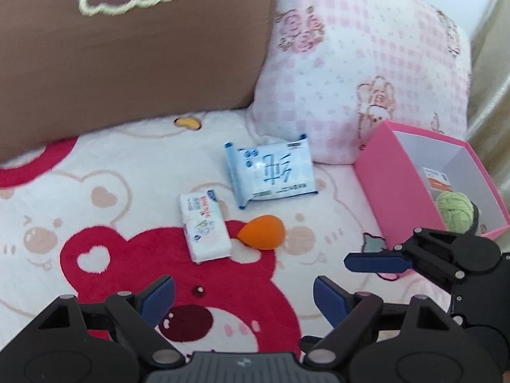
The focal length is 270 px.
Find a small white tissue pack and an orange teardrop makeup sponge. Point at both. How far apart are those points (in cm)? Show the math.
Small white tissue pack: at (206, 227), depth: about 28.1 cm
Orange teardrop makeup sponge: at (262, 233), depth: about 29.0 cm
Offset in the image plane: about 6.1 cm
Depth offset = 29.0 - 28.1 = 0.9 cm
Straight-line distance = sqrt(offset in the image plane^2 + depth offset^2) = sqrt(6.1^2 + 0.9^2) = 6.2 cm
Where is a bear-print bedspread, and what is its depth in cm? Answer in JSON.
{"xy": [44, 197], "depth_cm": 26.5}
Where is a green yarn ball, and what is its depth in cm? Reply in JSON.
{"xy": [455, 210], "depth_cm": 33.1}
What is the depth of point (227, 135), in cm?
37.6
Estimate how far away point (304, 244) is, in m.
0.320
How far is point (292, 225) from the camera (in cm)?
33.1
